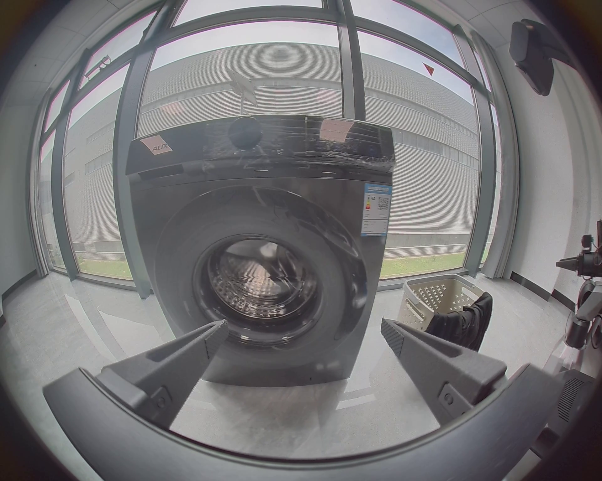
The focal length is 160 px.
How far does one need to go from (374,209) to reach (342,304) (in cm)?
23.4

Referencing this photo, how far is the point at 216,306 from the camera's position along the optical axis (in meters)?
0.386

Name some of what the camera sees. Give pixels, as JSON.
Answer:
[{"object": "round steel drum", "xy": [263, 285]}]

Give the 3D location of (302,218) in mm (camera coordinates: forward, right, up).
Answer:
(303, 3, 42)

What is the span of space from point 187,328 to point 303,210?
39.9 cm

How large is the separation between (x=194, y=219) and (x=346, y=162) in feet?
0.974

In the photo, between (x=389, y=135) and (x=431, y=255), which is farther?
(x=431, y=255)

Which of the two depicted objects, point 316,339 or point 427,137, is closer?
point 316,339

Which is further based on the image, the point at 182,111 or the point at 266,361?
the point at 182,111

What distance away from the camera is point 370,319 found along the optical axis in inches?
33.44

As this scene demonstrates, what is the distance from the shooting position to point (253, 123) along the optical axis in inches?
9.60

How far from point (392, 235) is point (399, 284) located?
403 mm

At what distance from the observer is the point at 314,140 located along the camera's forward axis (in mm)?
260

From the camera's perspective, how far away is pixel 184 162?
244 millimetres

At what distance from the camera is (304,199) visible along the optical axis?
0.942 ft

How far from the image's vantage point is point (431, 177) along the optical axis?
3.154ft

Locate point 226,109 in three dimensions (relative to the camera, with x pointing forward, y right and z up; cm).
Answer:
(74.1, -42.9, 76.5)

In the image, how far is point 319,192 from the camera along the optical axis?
291mm
